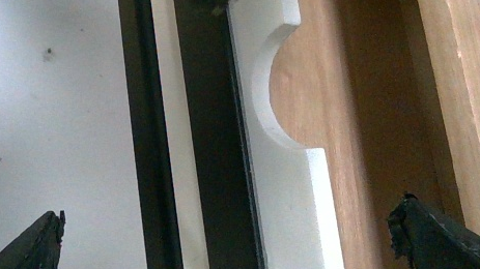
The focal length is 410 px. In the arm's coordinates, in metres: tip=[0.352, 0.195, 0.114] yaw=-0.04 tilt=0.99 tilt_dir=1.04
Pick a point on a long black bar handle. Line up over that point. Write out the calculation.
Long black bar handle: pixel (146, 148)
Going straight down, the gripper lands at: (0, 231)
Error right in the image ≈ 0.003 m
Error up in the image ≈ 0.023 m
Image right, in the arm's axes = (cos(yaw), sin(yaw)) = (cos(-0.04), sin(-0.04)) = (0.999, -0.040)
Image up, in the arm's axes = (-sin(yaw), cos(yaw)) = (0.040, 0.999)
Move = error right × image right + error up × image up = 0.003 × (0.999, -0.040) + 0.023 × (0.040, 0.999) = (0.004, 0.023) m
Target = tip + move = (0.352, 0.195) + (0.004, 0.023) = (0.356, 0.218) m
Distance to move = √(0.004² + 0.023²) = 0.023 m
Already lined up (within 0.02 m)? 0.023 ≥ 0.02, so no
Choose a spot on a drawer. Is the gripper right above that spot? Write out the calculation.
Drawer: pixel (56, 75)
Going straight down, the gripper lands at: (0, 231)
Error right in the image ≈ 0.022 m
Error up in the image ≈ 0.109 m
Image right, in the arm's axes = (cos(yaw), sin(yaw)) = (cos(-0.04), sin(-0.04)) = (0.999, -0.040)
Image up, in the arm's axes = (-sin(yaw), cos(yaw)) = (0.040, 0.999)
Move = error right × image right + error up × image up = 0.022 × (0.999, -0.040) + 0.109 × (0.040, 0.999) = (0.026, 0.108) m
Target = tip + move = (0.352, 0.195) + (0.026, 0.108) = (0.378, 0.303) m
Distance to move = √(0.026² + 0.108²) = 0.111 m
Lined up (within 0.02 m)? 0.111 ≥ 0.02, so no
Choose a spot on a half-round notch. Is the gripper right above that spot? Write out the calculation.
Half-round notch: pixel (283, 89)
Going straight down, the gripper lands at: (0, 231)
Error right in the image ≈ 0.103 m
Error up in the image ≈ 0.076 m
Image right, in the arm's axes = (cos(yaw), sin(yaw)) = (cos(-0.04), sin(-0.04)) = (0.999, -0.040)
Image up, in the arm's axes = (-sin(yaw), cos(yaw)) = (0.040, 0.999)
Move = error right × image right + error up × image up = 0.103 × (0.999, -0.040) + 0.076 × (0.040, 0.999) = (0.106, 0.072) m
Target = tip + move = (0.352, 0.195) + (0.106, 0.072) = (0.458, 0.267) m
Distance to move = √(0.106² + 0.072²) = 0.128 m
Lined up (within 0.02 m)? 0.128 ≥ 0.02, so no
